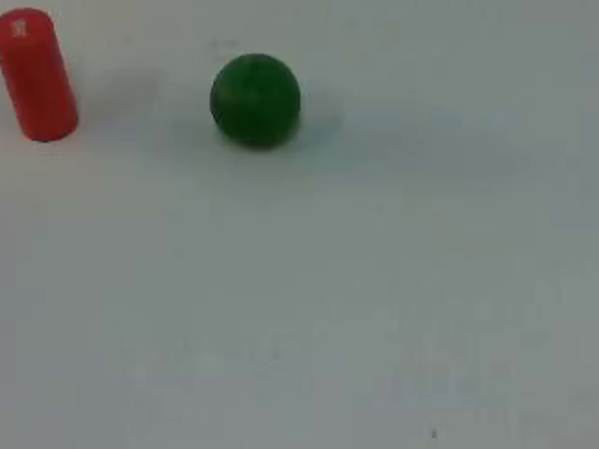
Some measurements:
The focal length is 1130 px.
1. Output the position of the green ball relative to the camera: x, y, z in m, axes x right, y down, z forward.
(-0.041, -0.076, 0.529)
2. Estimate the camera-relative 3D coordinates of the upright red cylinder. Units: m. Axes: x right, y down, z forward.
(-0.144, -0.087, 0.529)
